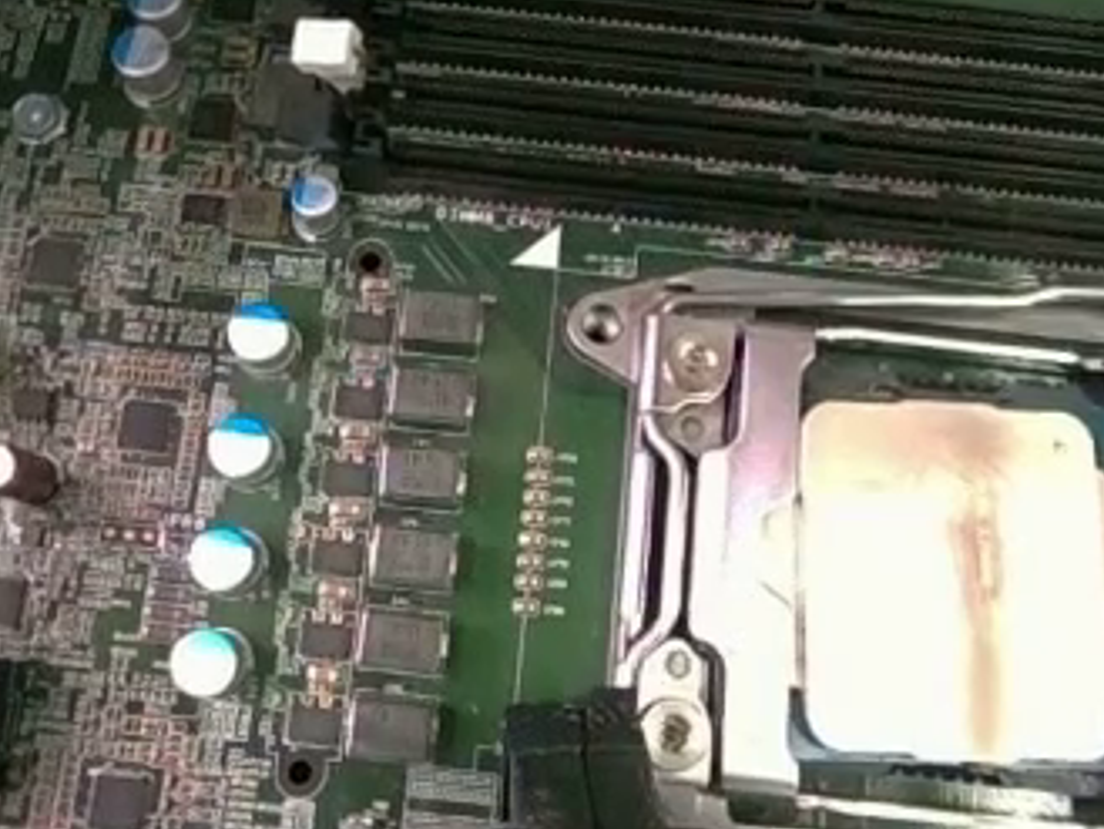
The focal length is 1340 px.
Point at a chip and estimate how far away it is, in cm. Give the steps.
Position in the image: (394, 726)
Opposite edges: (351, 724), (435, 731)
Span in pixels = √((435 - 351)² + (731 - 724)²) = 84 px
True span ≈ 1.0 cm
Depth = focal length · true span / span in pixels = 1340 · 1.0 / 84 = 16.0 cm
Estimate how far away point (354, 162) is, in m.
0.182
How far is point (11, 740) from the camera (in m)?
0.163
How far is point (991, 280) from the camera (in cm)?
18.4
